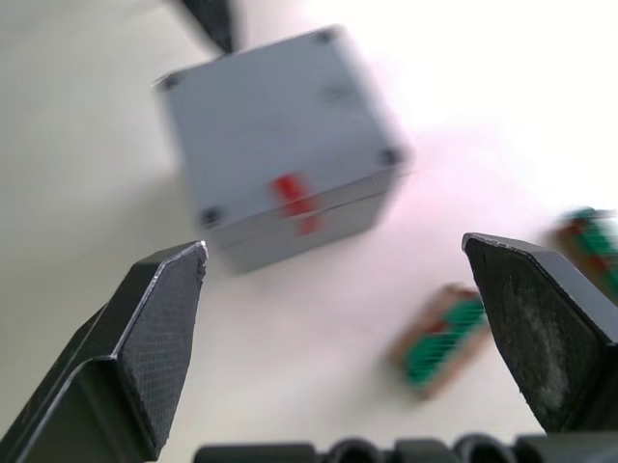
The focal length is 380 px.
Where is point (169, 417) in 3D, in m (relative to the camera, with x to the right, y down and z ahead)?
(-0.027, 0.037, 0.074)

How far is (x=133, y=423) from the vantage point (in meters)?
0.063

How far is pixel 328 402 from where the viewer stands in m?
0.144

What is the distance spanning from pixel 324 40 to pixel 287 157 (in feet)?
0.177

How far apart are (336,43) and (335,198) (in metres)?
0.062

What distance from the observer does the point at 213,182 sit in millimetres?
124

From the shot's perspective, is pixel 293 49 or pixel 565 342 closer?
pixel 565 342

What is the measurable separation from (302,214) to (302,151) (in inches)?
0.84

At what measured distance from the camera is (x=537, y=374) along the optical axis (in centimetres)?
7.2

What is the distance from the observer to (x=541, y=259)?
73 millimetres

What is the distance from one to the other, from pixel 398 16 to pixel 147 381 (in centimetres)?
24.1

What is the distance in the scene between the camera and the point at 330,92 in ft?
0.448

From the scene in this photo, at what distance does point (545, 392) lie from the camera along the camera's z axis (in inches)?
2.77

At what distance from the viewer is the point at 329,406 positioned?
0.144 metres

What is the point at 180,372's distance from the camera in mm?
81

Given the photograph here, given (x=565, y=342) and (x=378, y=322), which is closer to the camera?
(x=565, y=342)

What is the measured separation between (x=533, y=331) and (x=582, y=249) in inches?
4.62

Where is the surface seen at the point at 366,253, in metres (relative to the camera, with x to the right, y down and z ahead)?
(0.026, 0.011, 0.170)

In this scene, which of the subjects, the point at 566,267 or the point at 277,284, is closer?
the point at 566,267

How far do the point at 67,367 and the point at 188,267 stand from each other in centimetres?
3.7

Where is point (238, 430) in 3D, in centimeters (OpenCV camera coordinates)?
(-2.6, 7.6, 14.0)
